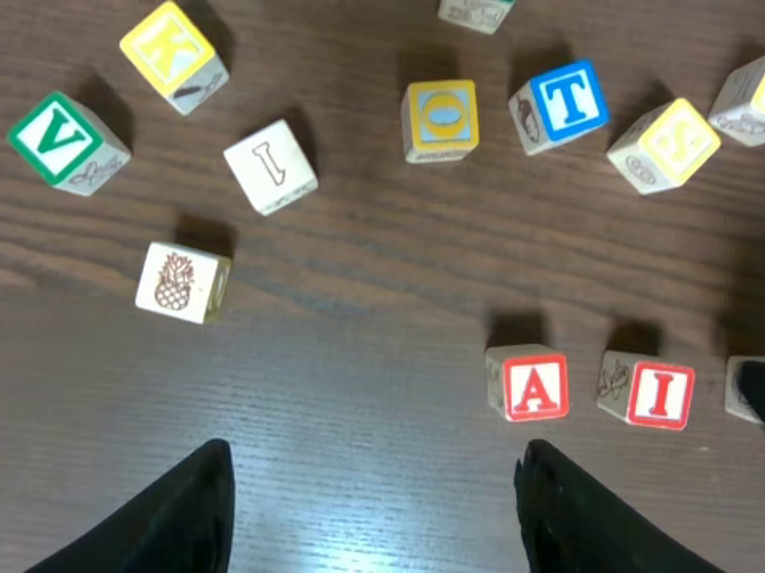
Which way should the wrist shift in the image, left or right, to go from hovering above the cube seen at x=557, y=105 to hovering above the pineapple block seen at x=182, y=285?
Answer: left
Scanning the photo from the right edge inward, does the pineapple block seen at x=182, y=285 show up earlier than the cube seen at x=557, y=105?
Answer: no
